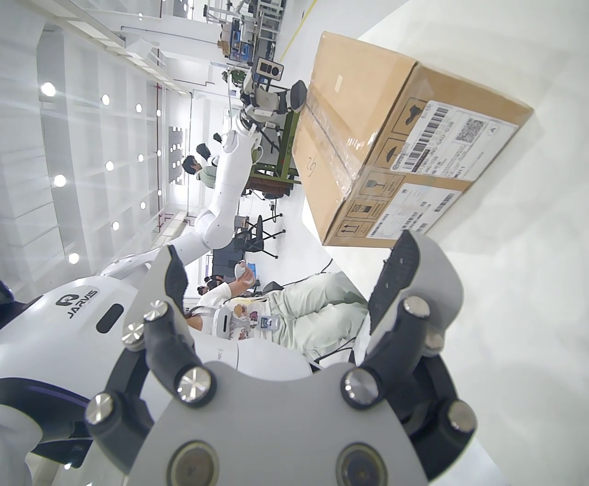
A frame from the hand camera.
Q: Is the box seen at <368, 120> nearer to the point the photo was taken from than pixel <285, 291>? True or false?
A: true
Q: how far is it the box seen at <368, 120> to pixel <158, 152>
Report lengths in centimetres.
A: 750.3 cm
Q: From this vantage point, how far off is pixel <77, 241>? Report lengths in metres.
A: 4.065 m
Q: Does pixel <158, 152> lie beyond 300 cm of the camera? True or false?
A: true
